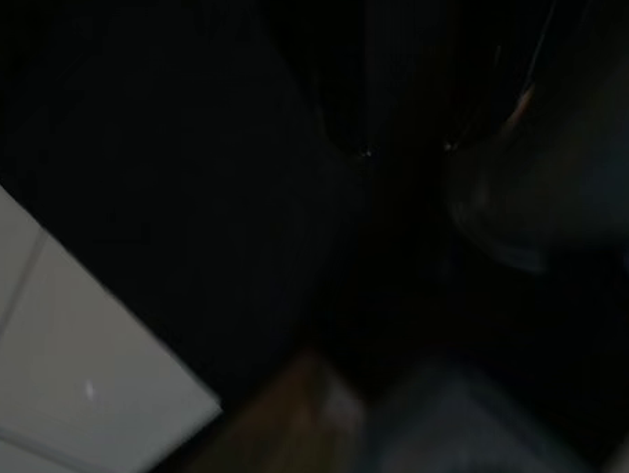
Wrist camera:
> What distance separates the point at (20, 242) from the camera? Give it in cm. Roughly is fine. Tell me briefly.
62cm.
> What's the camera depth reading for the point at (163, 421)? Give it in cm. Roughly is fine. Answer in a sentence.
It's about 60cm away.
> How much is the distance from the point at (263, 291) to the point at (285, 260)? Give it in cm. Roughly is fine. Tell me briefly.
4cm
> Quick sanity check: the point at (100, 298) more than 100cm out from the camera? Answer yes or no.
no
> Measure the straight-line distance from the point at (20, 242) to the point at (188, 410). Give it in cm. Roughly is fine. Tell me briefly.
Approximately 26cm.
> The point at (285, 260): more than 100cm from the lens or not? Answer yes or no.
no
